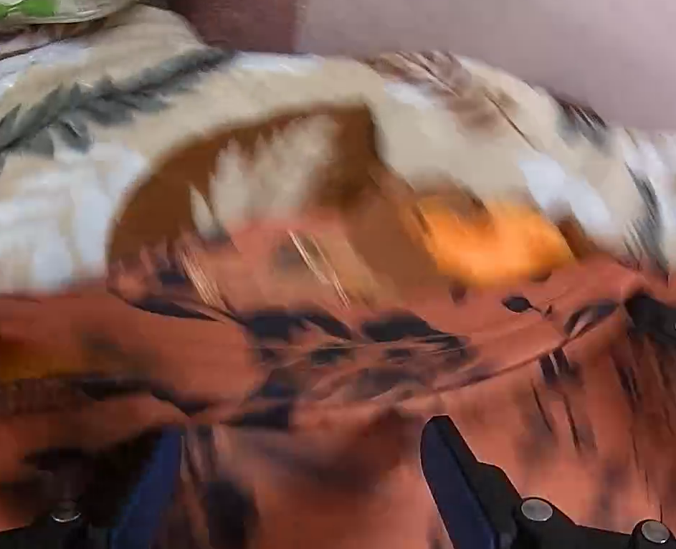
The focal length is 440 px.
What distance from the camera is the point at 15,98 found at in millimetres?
170

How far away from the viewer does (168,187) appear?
7.14 inches

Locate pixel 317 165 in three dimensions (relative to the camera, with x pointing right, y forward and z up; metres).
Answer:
(-0.010, 0.215, 0.054)

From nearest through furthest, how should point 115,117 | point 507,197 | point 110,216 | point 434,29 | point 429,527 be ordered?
1. point 429,527
2. point 110,216
3. point 115,117
4. point 507,197
5. point 434,29

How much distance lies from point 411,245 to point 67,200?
0.499 ft

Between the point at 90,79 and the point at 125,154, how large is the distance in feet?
0.215

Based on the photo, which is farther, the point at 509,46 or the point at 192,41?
the point at 509,46

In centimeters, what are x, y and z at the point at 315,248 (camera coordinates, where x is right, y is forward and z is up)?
(-0.9, 17.9, 1.1)

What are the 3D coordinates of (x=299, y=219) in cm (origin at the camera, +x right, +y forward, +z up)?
(-1.6, 18.5, 2.3)

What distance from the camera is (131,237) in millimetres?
165

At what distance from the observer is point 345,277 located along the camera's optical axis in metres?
0.175

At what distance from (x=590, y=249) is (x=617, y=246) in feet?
0.203

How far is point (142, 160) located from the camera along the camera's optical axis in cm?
18.4

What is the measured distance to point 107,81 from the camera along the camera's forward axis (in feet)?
0.664

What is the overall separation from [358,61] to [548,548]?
0.307 m

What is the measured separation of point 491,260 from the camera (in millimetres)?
199

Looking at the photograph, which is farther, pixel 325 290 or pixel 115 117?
pixel 115 117

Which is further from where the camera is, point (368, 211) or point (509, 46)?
point (509, 46)

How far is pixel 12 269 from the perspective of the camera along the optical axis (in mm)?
140

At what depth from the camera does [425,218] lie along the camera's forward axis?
0.656 ft

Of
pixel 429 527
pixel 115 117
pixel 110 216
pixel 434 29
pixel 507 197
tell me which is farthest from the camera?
pixel 434 29

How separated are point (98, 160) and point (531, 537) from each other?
210 mm

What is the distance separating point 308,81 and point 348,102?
29mm
